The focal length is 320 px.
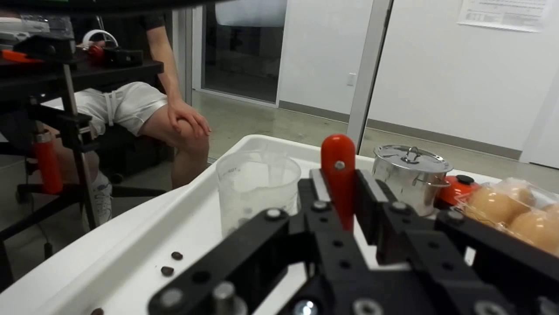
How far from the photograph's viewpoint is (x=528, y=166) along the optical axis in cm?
251.4

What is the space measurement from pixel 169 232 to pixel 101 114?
923 mm

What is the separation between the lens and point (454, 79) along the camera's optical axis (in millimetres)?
2585

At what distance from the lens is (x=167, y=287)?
86mm

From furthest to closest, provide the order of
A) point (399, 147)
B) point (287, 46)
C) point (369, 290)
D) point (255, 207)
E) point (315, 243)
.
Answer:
point (287, 46), point (399, 147), point (255, 207), point (315, 243), point (369, 290)

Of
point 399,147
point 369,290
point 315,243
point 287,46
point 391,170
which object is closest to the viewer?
point 369,290

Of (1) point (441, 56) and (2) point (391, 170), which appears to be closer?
(2) point (391, 170)

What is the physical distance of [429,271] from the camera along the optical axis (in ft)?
0.289

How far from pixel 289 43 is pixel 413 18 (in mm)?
1048

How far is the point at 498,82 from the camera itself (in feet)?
8.138

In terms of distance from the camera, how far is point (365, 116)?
1.618m

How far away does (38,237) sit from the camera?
45.80 inches

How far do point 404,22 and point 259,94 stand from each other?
4.758 ft

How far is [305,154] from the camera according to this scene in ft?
1.728

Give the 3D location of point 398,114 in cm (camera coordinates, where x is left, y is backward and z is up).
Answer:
(-106.1, -284.3, 37.6)

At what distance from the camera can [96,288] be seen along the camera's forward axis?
0.242 m

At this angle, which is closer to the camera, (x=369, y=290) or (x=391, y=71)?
(x=369, y=290)

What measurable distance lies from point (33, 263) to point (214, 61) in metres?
2.625

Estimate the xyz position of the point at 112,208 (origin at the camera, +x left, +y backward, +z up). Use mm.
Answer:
(715, -1379, -222)

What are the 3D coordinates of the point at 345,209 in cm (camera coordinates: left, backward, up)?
(-3.4, -16.5, -2.7)

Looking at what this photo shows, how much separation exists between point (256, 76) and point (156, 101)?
2.154 metres

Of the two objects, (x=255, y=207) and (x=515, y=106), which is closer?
(x=255, y=207)

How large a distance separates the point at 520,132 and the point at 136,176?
2807 millimetres
